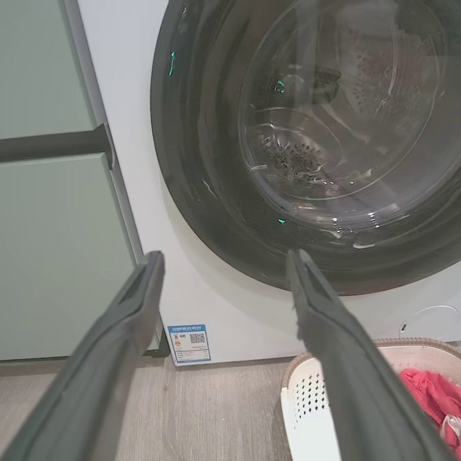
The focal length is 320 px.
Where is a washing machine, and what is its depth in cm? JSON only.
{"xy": [348, 130], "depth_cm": 41.9}
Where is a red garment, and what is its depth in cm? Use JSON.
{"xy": [439, 396], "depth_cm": 47.6}
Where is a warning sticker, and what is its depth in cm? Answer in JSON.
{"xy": [189, 335], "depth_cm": 59.0}
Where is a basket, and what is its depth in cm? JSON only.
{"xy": [422, 354], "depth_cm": 50.5}
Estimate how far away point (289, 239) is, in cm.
44.4
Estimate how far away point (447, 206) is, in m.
0.42
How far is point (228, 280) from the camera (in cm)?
51.7
